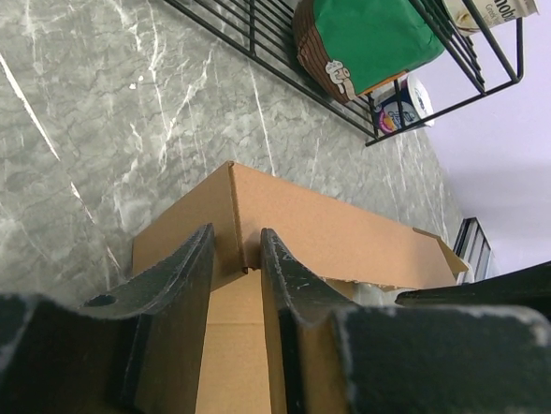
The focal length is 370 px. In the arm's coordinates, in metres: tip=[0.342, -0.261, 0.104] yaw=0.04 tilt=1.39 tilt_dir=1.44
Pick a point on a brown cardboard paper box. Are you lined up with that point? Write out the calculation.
Brown cardboard paper box: pixel (341, 241)
Spot straight below the gripper: (235, 235)
Offset right in the image: about 0.072 m
Offset up in the image: about 0.013 m
Image right, in the arm's axes = (cos(yaw), sin(yaw)) = (cos(0.04), sin(0.04)) = (0.999, 0.040)
Image up, in the arm's axes = (-sin(yaw), cos(yaw)) = (-0.040, 0.999)
Move = offset right * image right + offset up * image up = 0.072 * (0.999, 0.040) + 0.013 * (-0.040, 0.999) = (0.071, 0.016) m
New position = tip + move = (0.342, -0.261) + (0.071, 0.016) = (0.413, -0.245) m
Distance to move = sqrt(0.071^2 + 0.016^2) = 0.073 m
Lined up (within 0.02 m)? 0.073 >= 0.02, so no
